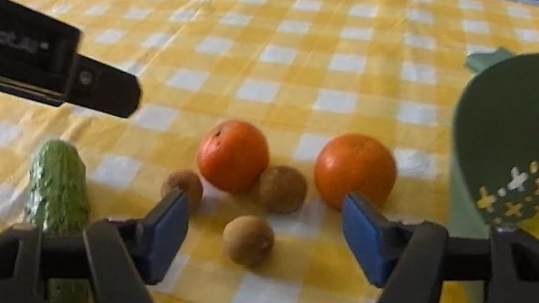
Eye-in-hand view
Q1. In the displayed image, does the small round brown fruit near <248, 239> lie down or up relative to the green bowl near <524, 111>?
A. up B. down
A1. B. down

Q2. Please say whether the small round brown fruit near <248, 239> appears left or right of the green bowl near <524, 111> in the photo.
A. right B. left
A2. B. left

Q3. With the gripper camera view in mind, would the small round brown fruit near <248, 239> be narrower than 2.4 inches?
A. No B. Yes
A3. B. Yes

